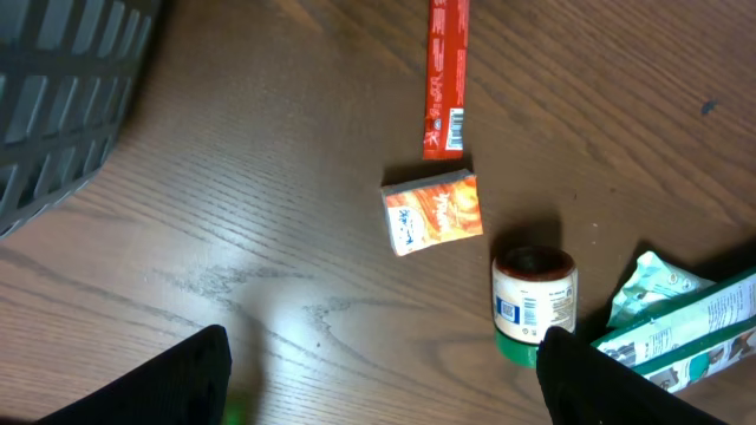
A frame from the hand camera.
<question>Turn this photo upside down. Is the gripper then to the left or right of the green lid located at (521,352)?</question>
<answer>right</answer>
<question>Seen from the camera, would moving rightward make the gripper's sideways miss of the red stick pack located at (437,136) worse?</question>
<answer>no</answer>
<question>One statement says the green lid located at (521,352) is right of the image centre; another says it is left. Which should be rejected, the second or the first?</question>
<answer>the second</answer>
